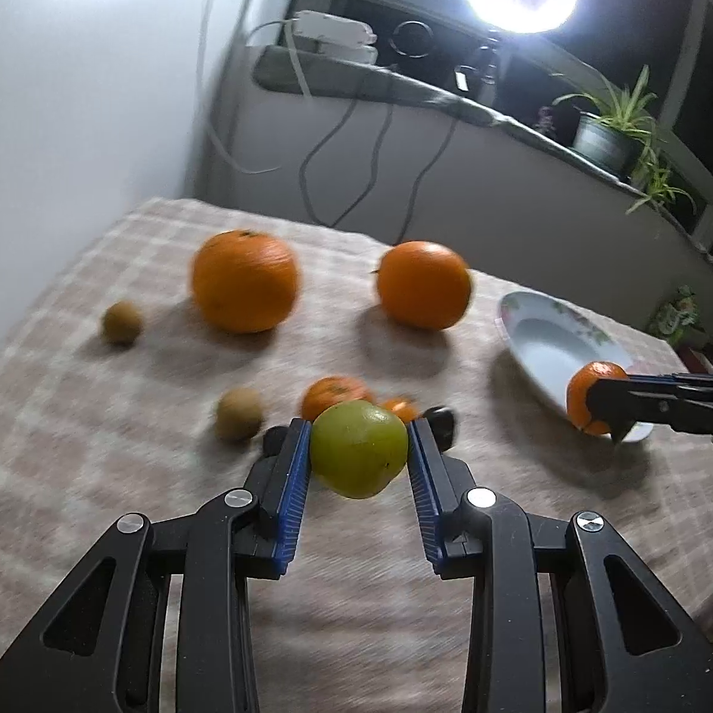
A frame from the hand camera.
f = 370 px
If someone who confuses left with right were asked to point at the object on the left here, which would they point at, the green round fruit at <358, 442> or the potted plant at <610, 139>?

the potted plant

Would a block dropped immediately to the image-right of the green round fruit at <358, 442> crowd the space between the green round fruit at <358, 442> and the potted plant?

yes

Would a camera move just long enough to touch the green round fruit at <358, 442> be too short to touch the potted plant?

yes

